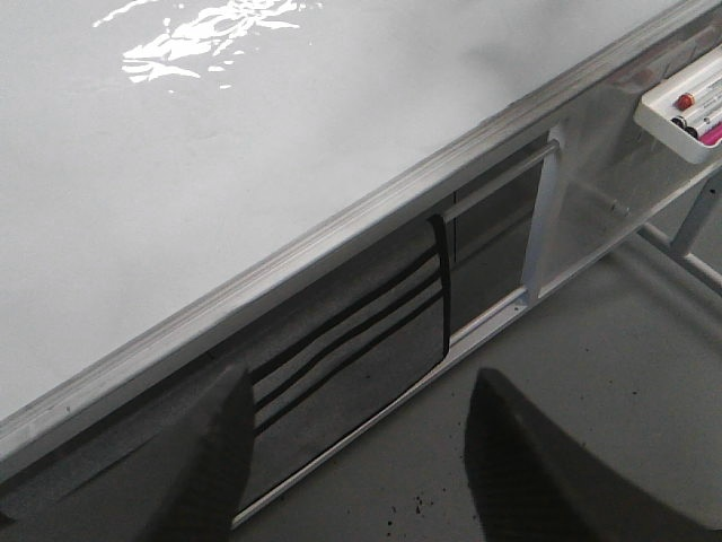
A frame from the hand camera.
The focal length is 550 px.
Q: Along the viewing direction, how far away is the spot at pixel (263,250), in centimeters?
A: It's roughly 33 centimetres from the lens.
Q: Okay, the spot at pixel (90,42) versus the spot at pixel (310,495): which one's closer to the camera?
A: That's the spot at pixel (90,42).
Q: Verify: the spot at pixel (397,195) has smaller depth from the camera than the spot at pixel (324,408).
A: yep
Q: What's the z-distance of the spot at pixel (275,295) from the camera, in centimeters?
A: The camera is 35 centimetres from the spot at pixel (275,295).
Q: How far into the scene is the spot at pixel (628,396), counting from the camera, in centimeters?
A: Maybe 109 centimetres.
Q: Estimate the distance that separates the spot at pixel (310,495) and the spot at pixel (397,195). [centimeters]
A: Roughly 87 centimetres in a straight line.
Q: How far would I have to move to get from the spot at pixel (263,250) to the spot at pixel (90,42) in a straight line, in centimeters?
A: Just about 14 centimetres.
